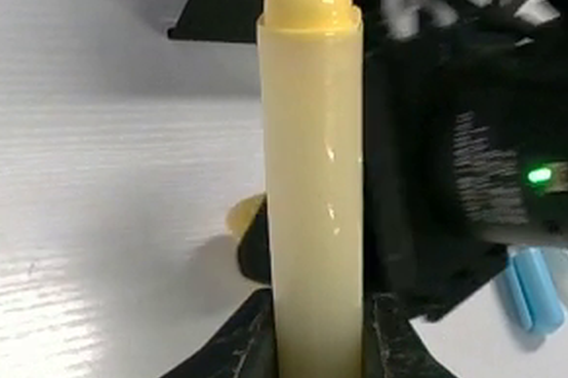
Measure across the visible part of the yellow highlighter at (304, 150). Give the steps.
Actual span ~ 1.3 cm
Edges: (264, 150), (360, 150)
Apparent span = 360 - 264 = 96 px
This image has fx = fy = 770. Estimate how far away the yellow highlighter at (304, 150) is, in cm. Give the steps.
Depth = focal length * actual span / apparent span = 770 * 1.3 / 96 = 10.4 cm
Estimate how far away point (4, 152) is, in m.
0.29
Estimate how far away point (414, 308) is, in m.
0.22
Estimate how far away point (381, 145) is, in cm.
20.1
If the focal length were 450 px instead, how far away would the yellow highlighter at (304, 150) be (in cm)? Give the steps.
Depth = focal length * actual span / apparent span = 450 * 1.3 / 96 = 6.1 cm
